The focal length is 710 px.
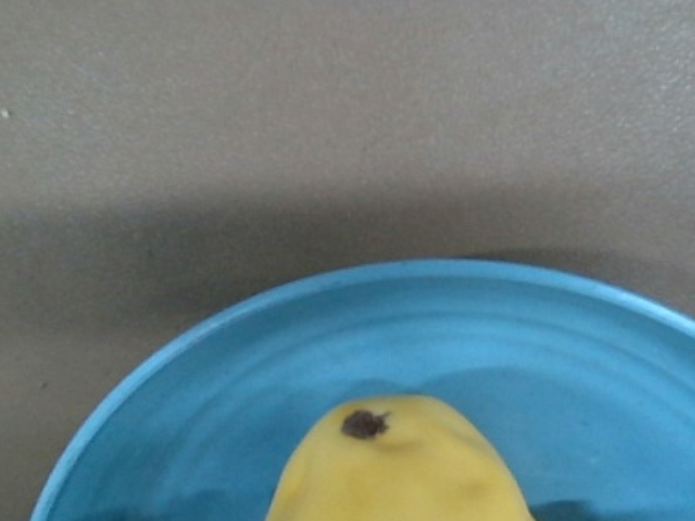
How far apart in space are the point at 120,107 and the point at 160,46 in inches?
0.64

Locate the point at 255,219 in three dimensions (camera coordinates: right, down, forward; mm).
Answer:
(-20, -9, 162)

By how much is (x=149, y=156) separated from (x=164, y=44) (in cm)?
2.4

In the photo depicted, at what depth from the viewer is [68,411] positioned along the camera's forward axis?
0.592ft

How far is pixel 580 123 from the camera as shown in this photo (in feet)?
0.467

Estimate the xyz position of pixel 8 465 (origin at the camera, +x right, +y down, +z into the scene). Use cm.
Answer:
(-8.4, 5.1, 18.7)

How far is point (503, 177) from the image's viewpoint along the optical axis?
148mm

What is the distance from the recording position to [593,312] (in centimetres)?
13.9

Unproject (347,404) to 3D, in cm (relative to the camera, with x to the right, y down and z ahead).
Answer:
(0.0, 3.0, 14.8)

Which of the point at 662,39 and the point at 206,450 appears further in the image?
the point at 206,450

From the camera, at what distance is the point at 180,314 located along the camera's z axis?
0.170 meters

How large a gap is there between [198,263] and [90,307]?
0.029 metres

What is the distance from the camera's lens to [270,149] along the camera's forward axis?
0.521ft

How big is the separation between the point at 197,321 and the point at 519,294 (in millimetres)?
75

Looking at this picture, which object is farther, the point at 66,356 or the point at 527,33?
the point at 66,356

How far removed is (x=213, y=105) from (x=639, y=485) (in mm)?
124

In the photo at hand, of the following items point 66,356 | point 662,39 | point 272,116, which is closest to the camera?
point 662,39

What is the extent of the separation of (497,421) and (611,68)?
0.078 m

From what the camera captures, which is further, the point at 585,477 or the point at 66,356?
the point at 66,356

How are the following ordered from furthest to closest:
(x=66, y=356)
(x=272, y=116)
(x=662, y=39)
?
(x=66, y=356) > (x=272, y=116) > (x=662, y=39)

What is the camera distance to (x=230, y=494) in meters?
0.166

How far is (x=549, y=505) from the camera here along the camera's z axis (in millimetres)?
152

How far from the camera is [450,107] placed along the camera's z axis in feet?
0.487
